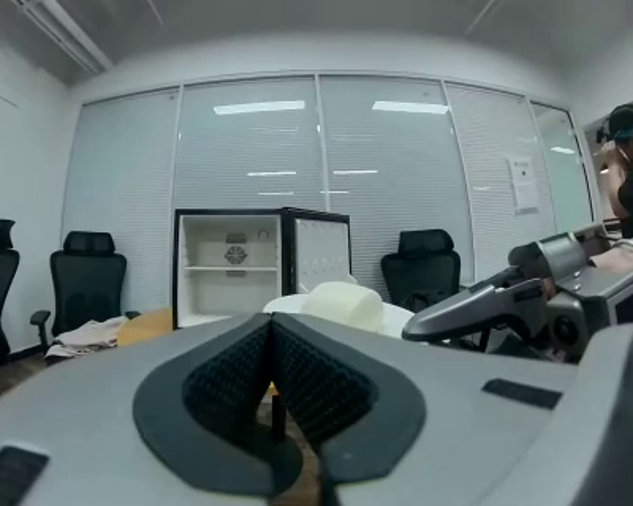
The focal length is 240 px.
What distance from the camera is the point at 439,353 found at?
80 mm

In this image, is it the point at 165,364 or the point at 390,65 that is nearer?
the point at 165,364

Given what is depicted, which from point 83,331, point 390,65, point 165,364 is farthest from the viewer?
point 390,65

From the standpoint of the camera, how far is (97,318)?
1125 mm

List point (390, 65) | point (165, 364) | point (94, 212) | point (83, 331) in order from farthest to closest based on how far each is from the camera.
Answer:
1. point (390, 65)
2. point (94, 212)
3. point (83, 331)
4. point (165, 364)

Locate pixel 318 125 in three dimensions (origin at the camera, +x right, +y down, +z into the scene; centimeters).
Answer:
(4.1, -87.8, 151.1)

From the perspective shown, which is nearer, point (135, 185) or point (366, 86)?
point (135, 185)

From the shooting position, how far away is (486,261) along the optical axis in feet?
5.526

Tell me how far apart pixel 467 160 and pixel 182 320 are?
82.22 inches

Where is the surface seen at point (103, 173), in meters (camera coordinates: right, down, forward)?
(-1.631, -0.549, 1.316)

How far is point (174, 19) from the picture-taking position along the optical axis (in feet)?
4.277

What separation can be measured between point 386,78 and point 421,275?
1500 mm

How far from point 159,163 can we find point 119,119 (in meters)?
0.638

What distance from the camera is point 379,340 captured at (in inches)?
3.60

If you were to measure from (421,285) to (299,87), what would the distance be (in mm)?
1590

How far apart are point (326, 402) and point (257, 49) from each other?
220.0cm

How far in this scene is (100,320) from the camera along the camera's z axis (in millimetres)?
1138

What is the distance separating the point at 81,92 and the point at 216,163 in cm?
172.7

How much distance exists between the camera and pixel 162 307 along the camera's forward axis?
1.411 meters

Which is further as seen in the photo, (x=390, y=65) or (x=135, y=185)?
(x=390, y=65)

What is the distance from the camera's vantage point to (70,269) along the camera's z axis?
3.424 ft

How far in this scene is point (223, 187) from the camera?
1443mm

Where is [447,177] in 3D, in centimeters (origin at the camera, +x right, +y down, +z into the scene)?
(97.2, -50.6, 163.2)
